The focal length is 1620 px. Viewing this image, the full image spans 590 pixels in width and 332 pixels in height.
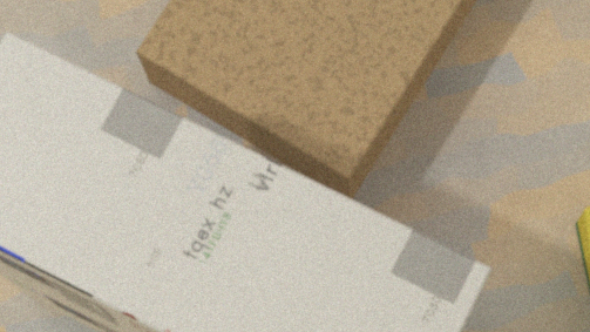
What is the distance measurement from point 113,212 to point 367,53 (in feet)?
0.615

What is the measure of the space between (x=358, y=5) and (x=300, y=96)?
0.045 m

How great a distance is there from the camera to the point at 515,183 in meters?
0.684

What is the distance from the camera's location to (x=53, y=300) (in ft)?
2.028

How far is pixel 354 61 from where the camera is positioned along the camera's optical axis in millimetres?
650

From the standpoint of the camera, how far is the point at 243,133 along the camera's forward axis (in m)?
0.680

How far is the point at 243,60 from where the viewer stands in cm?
65.2

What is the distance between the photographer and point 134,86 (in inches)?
27.55

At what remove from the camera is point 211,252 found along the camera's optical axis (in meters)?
0.490

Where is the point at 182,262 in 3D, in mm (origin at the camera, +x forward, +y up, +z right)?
(490, -29, -34)

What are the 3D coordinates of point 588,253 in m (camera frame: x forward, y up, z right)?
(0.658, -0.036, 0.119)

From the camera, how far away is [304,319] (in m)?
0.484
